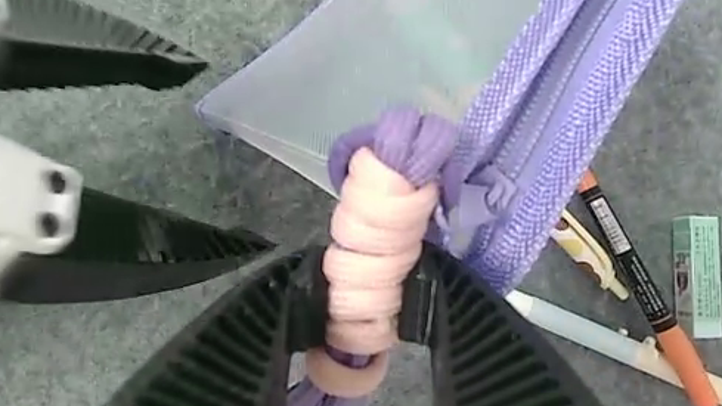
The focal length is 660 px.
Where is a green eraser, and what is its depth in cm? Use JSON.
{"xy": [697, 275], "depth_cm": 32.6}
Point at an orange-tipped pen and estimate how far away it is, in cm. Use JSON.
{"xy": [632, 281], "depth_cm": 32.3}
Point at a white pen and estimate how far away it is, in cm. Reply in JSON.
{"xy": [619, 349], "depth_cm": 32.1}
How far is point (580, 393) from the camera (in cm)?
9.1
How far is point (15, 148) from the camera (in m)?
0.140
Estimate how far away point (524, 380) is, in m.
0.094
